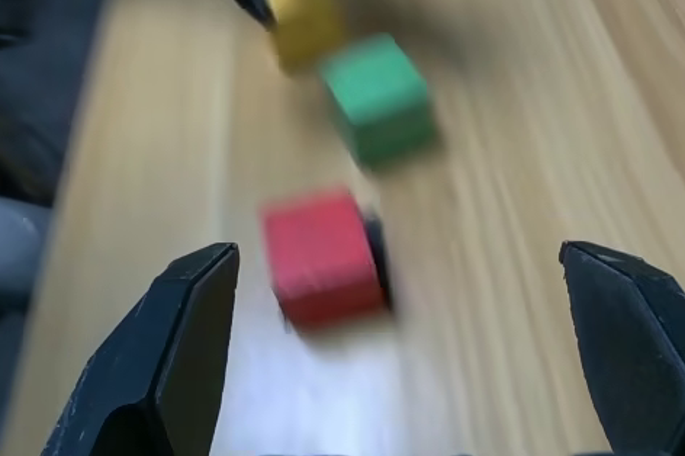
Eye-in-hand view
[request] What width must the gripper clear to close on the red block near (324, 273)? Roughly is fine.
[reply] 4 cm.
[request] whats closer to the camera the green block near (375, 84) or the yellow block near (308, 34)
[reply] The green block.
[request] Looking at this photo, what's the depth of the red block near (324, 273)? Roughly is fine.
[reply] 21 cm.
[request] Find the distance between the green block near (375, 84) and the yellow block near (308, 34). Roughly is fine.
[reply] 9 cm.
